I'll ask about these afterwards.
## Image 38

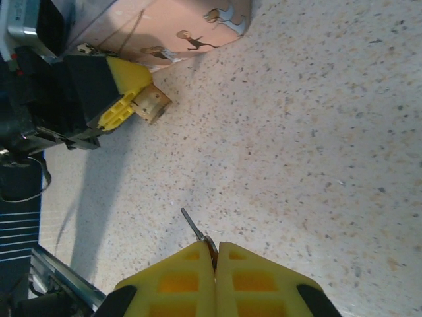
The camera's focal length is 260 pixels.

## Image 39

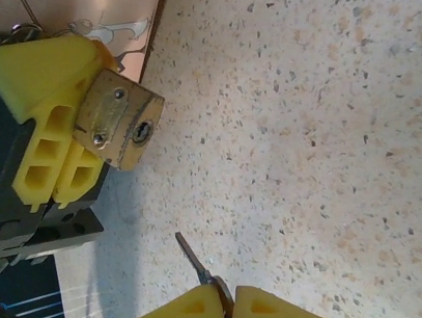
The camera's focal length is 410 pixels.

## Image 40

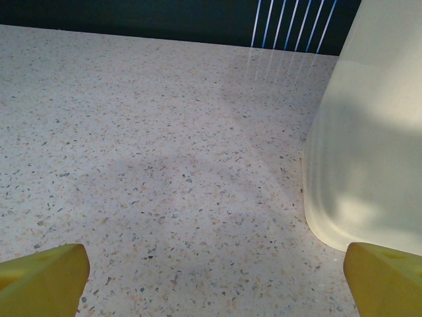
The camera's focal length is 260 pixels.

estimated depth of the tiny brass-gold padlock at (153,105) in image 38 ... 9.2 in.
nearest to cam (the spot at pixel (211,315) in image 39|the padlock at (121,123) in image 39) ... The spot at pixel (211,315) in image 39.
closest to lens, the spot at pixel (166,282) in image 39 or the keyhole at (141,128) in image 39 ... The keyhole at (141,128) in image 39.
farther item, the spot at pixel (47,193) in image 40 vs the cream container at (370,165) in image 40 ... The spot at pixel (47,193) in image 40.
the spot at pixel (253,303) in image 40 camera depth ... 6.1 in.
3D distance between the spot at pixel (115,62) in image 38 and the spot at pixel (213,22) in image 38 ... 3.5 in.
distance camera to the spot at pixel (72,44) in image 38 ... 8.7 in.
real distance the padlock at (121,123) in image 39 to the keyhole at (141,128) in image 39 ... 0.3 in.
